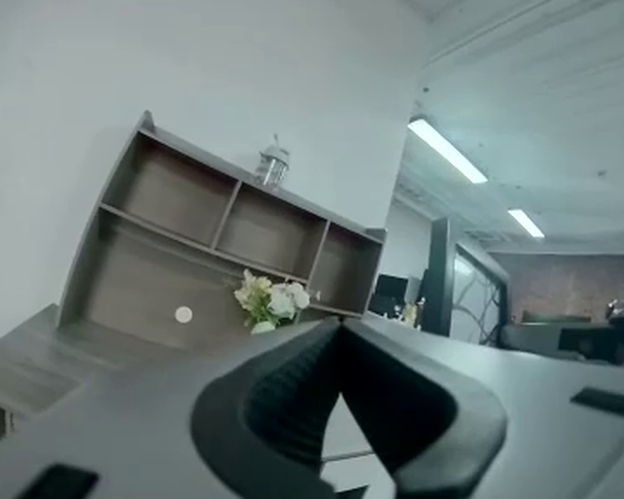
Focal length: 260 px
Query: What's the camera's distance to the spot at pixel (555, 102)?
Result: Approximately 144.4 centimetres.
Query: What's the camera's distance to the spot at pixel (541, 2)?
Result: Approximately 77.9 centimetres.
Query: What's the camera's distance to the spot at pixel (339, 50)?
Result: Approximately 97.7 centimetres.
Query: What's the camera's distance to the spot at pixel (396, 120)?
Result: Approximately 114.9 centimetres.
